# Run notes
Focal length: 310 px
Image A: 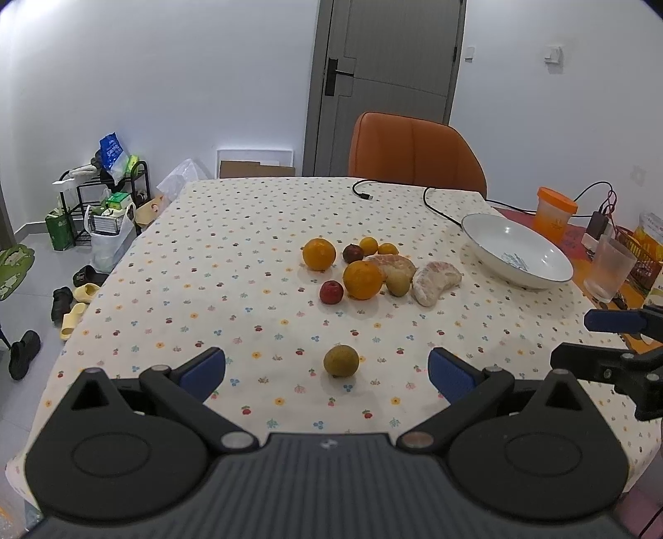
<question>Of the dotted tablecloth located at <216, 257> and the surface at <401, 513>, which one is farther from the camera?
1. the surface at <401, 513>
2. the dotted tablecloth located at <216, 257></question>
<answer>2. the dotted tablecloth located at <216, 257></answer>
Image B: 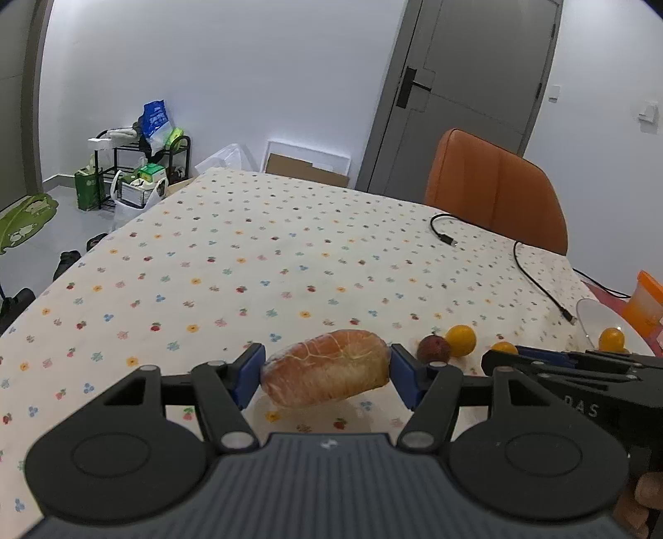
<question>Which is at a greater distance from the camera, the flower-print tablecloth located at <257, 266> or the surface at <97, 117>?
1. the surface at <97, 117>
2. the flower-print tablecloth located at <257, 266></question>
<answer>1. the surface at <97, 117></answer>
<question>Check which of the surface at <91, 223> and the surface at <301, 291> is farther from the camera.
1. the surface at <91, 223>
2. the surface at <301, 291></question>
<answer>1. the surface at <91, 223></answer>
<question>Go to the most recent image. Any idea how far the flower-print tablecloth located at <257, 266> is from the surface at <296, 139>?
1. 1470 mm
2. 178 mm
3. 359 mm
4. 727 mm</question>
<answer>1. 1470 mm</answer>
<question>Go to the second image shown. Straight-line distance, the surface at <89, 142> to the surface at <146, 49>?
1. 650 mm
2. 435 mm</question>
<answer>1. 650 mm</answer>
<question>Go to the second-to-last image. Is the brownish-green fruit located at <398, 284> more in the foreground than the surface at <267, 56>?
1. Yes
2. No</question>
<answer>1. Yes</answer>
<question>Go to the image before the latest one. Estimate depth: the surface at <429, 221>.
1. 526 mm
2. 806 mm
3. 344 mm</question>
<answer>1. 526 mm</answer>
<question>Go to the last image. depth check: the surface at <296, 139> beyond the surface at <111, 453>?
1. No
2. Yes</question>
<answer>2. Yes</answer>
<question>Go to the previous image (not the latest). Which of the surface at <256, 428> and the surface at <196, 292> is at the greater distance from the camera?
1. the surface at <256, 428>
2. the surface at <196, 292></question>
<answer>2. the surface at <196, 292></answer>
